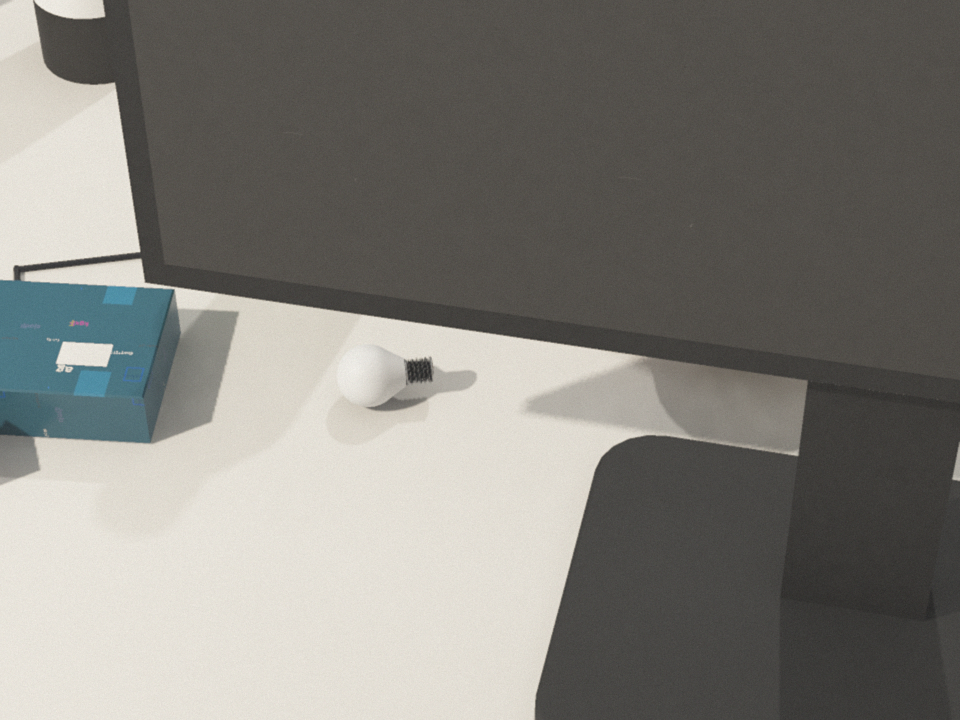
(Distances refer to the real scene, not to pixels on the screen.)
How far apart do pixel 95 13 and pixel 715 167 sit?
0.475 metres

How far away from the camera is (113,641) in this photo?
33.67 inches

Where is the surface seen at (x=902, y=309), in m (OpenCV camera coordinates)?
(0.139, -0.017, 0.731)

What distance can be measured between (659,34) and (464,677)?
0.279 meters

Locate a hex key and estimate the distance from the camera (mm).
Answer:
(72, 263), 1014 mm

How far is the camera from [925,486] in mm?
798

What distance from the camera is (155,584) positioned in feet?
2.874

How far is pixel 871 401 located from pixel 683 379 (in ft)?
0.621

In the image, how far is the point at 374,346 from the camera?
0.938m

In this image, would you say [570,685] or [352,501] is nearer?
[570,685]

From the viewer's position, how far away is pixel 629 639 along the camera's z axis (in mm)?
841

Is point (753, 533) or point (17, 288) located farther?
point (17, 288)

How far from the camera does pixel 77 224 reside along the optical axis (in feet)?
3.406

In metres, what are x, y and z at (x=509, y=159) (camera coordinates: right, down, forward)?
(0.010, -0.065, 0.726)

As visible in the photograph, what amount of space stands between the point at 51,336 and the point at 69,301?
0.89 inches

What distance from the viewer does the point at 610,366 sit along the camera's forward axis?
965 millimetres

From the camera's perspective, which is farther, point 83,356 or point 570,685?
point 83,356

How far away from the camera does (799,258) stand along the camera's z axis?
72.7 centimetres
